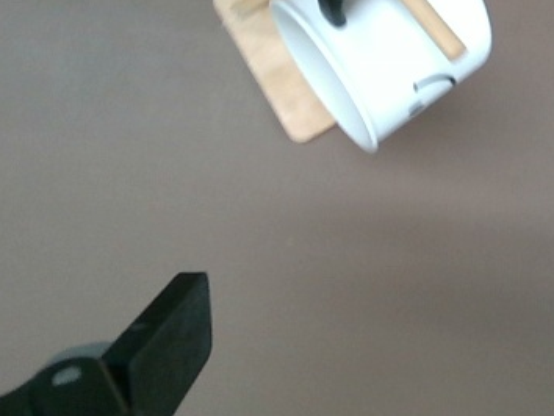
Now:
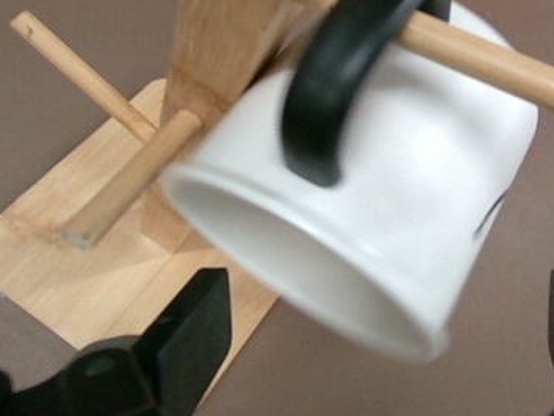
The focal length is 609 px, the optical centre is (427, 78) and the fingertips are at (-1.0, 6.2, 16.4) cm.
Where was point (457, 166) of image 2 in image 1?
[406, 42]
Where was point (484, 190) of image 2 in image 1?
[421, 62]
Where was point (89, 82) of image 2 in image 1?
out of view
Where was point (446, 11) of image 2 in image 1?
out of view
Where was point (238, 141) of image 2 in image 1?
out of view
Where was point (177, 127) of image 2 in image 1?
out of view
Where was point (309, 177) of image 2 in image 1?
[327, 19]
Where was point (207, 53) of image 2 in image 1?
out of view
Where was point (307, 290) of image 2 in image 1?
[318, 83]
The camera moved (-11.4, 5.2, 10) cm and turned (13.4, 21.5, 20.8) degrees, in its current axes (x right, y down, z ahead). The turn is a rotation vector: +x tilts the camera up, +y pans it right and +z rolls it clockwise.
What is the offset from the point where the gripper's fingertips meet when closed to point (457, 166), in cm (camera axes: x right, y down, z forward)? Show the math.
In image 1: (406, 42)
Lens distortion: small
Corrected for the turn = (406, 42) rotated by (-13.4, -21.5, -20.8) degrees = (179, 243)
Parallax in x = 179 - 457 = -278 px
Pixels from centre = 179 - 427 = -248 px
Depth = (focal length × move right - pixels from centre × move ahead) / parallax = (609 × (-11.4) - (-248) × 10) / (-278) = (-6942.6 - (-2480)) / (-278) = -4462.6 / (-278) = 16.1 cm
Right of the camera = (x - centre x) × depth / focal length = (457 - 427) × 16.1 / 609 = 0.8 cm
Down from the camera = (y - centre y) × depth / focal length = (166 - 78) × 16.1 / 609 = 2.3 cm
Offset = (right, down, depth) - fingertips = (0.8, 2.3, 16.1) - (-1.0, 6.2, 16.4) = (1.8, -3.9, -0.3) cm
Between the fingers? no
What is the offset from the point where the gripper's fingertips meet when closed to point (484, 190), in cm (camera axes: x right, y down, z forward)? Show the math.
In image 1: (421, 62)
Lens distortion: small
Corrected for the turn = (421, 62) rotated by (-13.4, -21.5, -20.8) degrees = (203, 257)
Parallax in x = 203 - 484 = -281 px
Pixels from centre = 203 - 427 = -224 px
Depth = (focal length × move right - pixels from centre × move ahead) / parallax = (609 × (-11.4) - (-224) × 10) / (-281) = (-6942.6 - (-2240)) / (-281) = -4702.6 / (-281) = 16.7 cm
Right of the camera = (x - centre x) × depth / focal length = (484 - 427) × 16.7 / 609 = 1.6 cm
Down from the camera = (y - centre y) × depth / focal length = (190 - 78) × 16.7 / 609 = 3.1 cm
Offset = (right, down, depth) - fingertips = (1.6, 3.1, 16.7) - (-1.0, 6.2, 16.4) = (2.6, -3.1, 0.3) cm
Between the fingers? no
